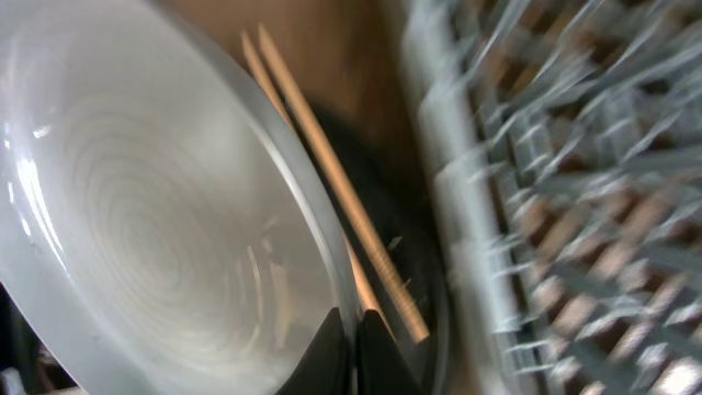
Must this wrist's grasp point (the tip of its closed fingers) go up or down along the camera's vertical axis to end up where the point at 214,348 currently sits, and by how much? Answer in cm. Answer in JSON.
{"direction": "down", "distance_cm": 2.2}

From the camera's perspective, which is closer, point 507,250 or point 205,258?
point 205,258

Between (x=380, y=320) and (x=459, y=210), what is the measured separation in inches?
5.14

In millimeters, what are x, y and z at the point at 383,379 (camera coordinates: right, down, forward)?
(6, 31, 59)

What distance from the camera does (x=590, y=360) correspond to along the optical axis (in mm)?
232

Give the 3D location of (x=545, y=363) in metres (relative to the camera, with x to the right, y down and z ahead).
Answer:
(0.132, 0.112, 0.236)

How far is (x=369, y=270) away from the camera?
10.18 inches

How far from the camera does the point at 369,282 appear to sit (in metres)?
0.260

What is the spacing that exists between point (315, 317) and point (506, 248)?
0.565ft

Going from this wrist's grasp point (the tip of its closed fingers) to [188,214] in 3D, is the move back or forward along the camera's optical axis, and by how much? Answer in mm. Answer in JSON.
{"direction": "forward", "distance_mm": 19}

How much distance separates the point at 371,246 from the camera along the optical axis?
0.247 meters

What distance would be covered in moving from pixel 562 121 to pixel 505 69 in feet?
0.163

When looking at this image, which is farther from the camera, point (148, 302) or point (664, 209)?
point (664, 209)

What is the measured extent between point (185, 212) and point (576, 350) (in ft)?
0.835

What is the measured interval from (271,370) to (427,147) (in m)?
0.183

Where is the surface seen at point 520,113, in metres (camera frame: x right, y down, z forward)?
(0.113, -0.054, 0.231)

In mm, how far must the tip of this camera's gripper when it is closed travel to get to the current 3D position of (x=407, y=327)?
179

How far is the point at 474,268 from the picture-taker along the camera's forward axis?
200 mm

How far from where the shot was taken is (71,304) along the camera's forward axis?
0.149 m

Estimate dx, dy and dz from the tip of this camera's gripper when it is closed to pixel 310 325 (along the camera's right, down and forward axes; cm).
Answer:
(-1.1, 0.6, 1.8)

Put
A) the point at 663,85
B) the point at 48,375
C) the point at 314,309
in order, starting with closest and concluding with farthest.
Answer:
the point at 314,309, the point at 663,85, the point at 48,375

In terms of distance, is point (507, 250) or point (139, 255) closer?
point (139, 255)

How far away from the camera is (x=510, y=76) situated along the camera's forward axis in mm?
232

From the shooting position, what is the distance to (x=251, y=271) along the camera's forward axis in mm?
113

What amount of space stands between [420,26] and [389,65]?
0.071 m

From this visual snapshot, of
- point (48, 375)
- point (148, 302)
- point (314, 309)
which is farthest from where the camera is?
point (48, 375)

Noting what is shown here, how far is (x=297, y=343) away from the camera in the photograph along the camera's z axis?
11.8cm
